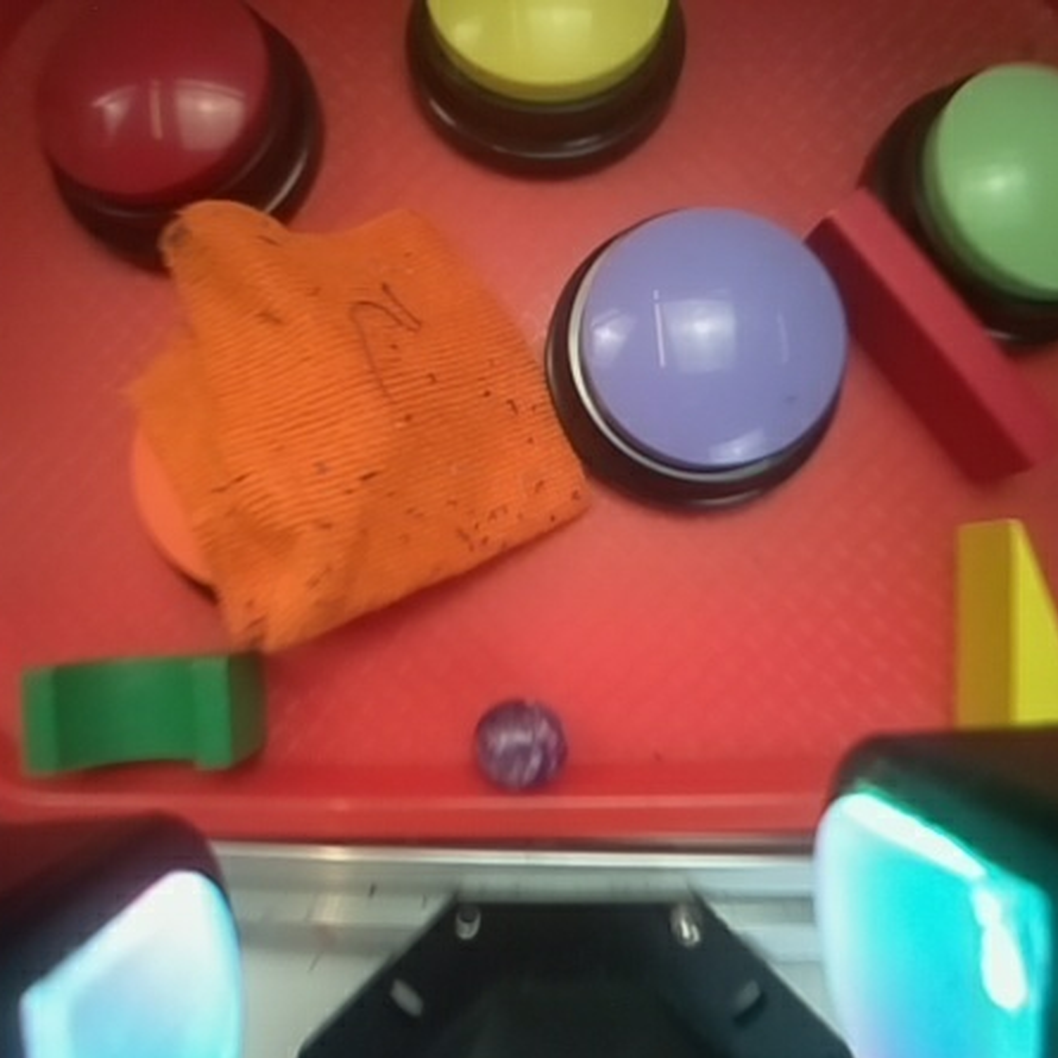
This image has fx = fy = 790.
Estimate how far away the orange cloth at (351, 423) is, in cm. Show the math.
Physical size ≈ 10.1 cm
Edge pixels: (261, 216), (422, 586)
Size in pixels = √((422 − 261)² + (586 − 216)²) = 404 px
Distance from the camera = focal length × physical size / size in pixels = 790 × 10.1 / 404 = 19.8 cm
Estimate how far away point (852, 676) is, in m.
0.235
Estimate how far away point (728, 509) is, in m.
0.237
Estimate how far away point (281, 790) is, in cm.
22.7
